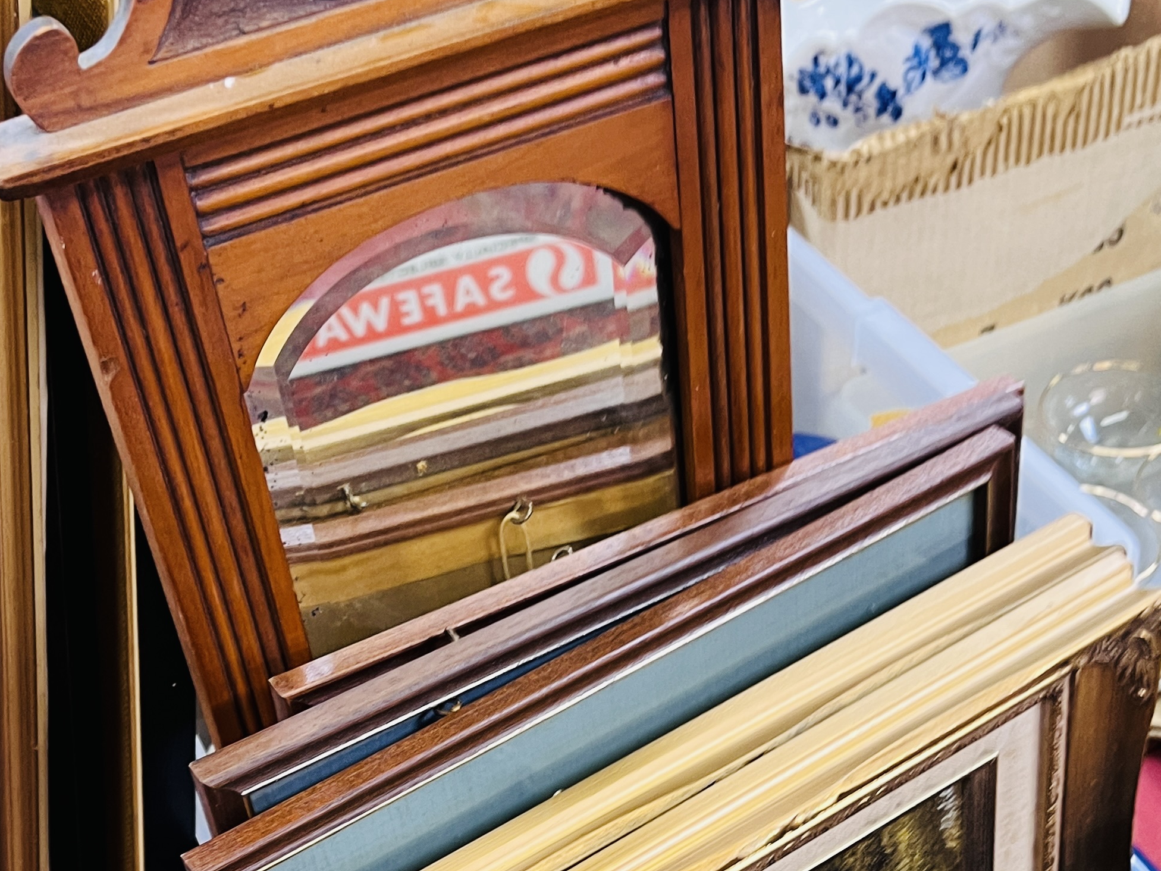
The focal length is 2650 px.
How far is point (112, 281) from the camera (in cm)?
126.3
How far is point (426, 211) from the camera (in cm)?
131.7
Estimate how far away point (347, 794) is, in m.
1.289
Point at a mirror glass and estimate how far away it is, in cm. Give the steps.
Position in the image: (463, 406)
Edge pixels: (295, 588), (646, 218)
Apparent size = √((646 − 295)² + (588 − 218)²) = 510 px
Physical size ≈ 26.6 cm
Distance from the camera = focal length × physical size ÷ apparent size = 2650 × 26.6 ÷ 510 = 138.2 cm
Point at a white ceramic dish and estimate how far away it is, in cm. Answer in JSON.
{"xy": [941, 17], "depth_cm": 186.0}
